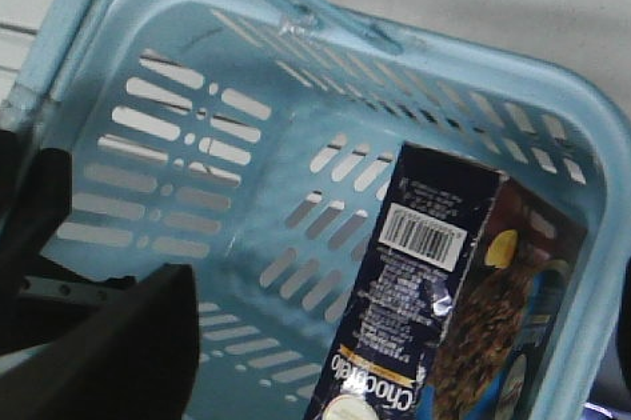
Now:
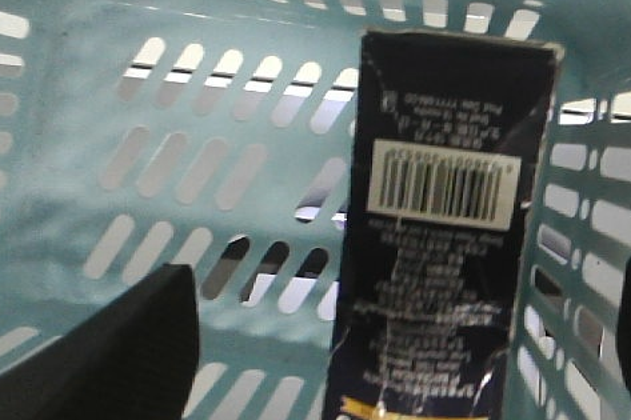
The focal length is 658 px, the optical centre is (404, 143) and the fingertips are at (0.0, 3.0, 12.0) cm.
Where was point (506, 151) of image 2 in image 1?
[458, 224]
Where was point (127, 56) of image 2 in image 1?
[321, 142]
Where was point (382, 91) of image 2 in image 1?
[401, 177]
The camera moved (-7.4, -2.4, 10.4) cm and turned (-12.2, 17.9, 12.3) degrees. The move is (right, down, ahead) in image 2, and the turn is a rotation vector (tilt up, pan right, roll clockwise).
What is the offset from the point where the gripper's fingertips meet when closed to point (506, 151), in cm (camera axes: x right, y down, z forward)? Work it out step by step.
In image 1: (458, 224)
Lens distortion: small
Without the rotation = (458, 224) rotated by (12.2, -17.9, -12.3) degrees = (252, 92)
Parallax in x = 252 − 506 = -254 px
Pixels from centre = 252 − 404 = -152 px
Depth = (focal length × move right − pixels from centre × move ahead) ÷ parallax = (658 × (-7.4) − (-152) × 10.4) ÷ (-254) = (-4869.2 − (-1580.8)) ÷ (-254) = -3288.4 ÷ (-254) = 12.9 cm
Right of the camera = (x − centre x) × depth ÷ focal length = (506 − 404) × 12.9 ÷ 658 = 2.0 cm
Down from the camera = (y − centre y) × depth ÷ focal length = (151 − 143) × 12.9 ÷ 658 = 0.2 cm
From the fingertips = (right, down, depth) − fingertips = (2.0, 0.2, 12.9) − (0.0, 3.0, 12.0) = (2.0, -2.8, 0.9) cm
Is that point where the fingertips would close? no
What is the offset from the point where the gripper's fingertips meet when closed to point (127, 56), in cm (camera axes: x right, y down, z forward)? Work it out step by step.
In image 1: (321, 142)
Lens distortion: small
Without the rotation = (321, 142) rotated by (12.2, -17.9, -12.3) degrees = (78, 37)
Parallax in x = 78 − 127 = -49 px
Pixels from centre = 78 − 404 = -326 px
Depth = (focal length × move right − pixels from centre × move ahead) ÷ parallax = (658 × (-7.4) − (-326) × 10.4) ÷ (-49) = (-4869.2 − (-3390.4)) ÷ (-49) = -1478.8 ÷ (-49) = 30.2 cm
Right of the camera = (x − centre x) × depth ÷ focal length = (127 − 404) × 30.2 ÷ 658 = -12.7 cm
Down from the camera = (y − centre y) × depth ÷ focal length = (56 − 143) × 30.2 ÷ 658 = -4.0 cm
From the fingertips = (right, down, depth) − fingertips = (-12.7, -4.0, 30.2) − (0.0, 3.0, 12.0) = (-12.7, -7.0, 18.2) cm
Is that point where the fingertips would close? no
